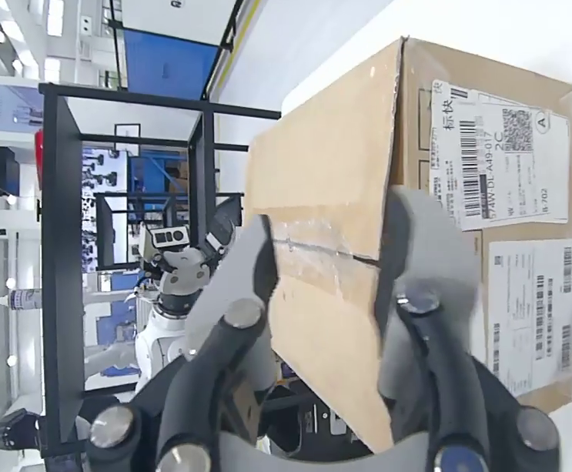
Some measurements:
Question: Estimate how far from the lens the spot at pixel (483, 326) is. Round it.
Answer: 23 cm

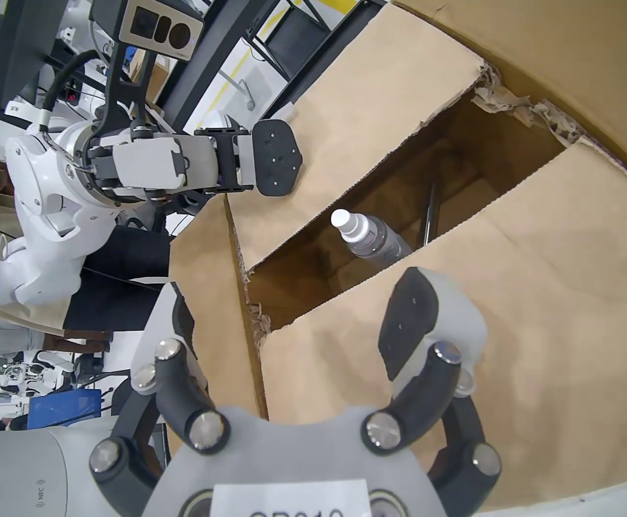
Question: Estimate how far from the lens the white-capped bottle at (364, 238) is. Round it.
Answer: 20 cm

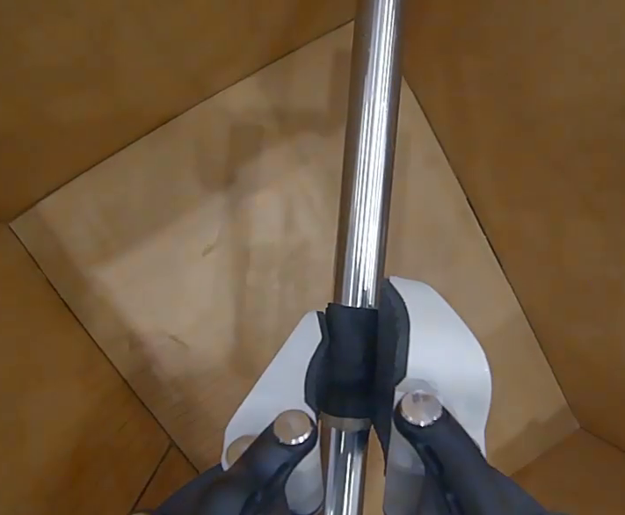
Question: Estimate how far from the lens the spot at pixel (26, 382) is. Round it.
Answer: 18 cm

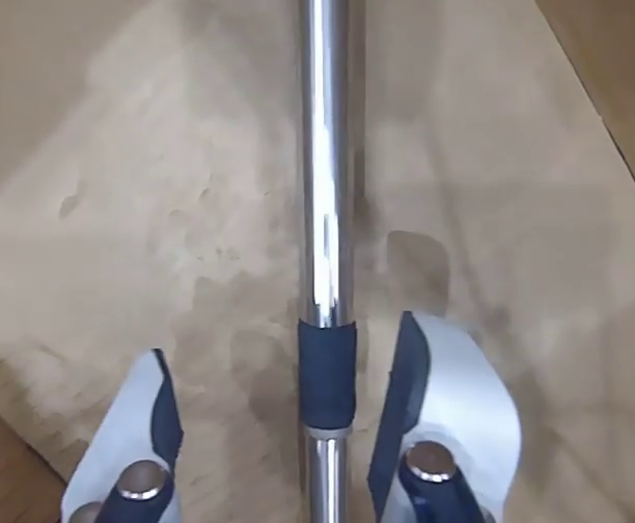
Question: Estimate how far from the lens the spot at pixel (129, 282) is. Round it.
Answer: 17 cm

